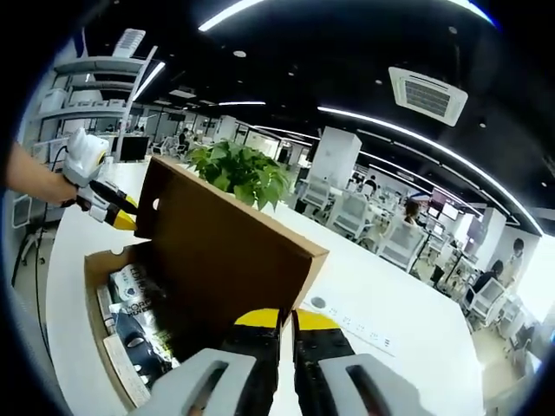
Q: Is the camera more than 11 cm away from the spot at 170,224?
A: Yes
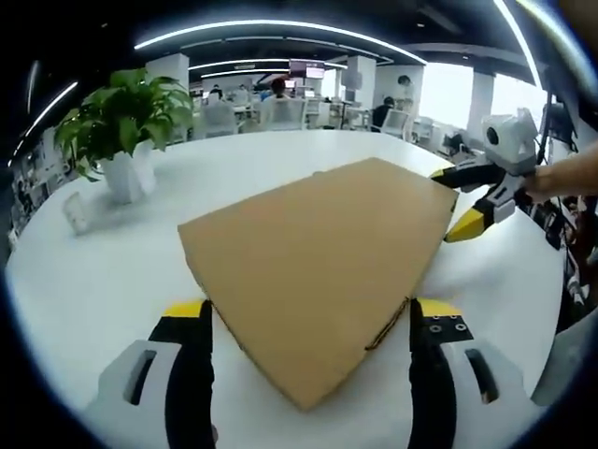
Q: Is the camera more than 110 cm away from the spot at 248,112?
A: Yes
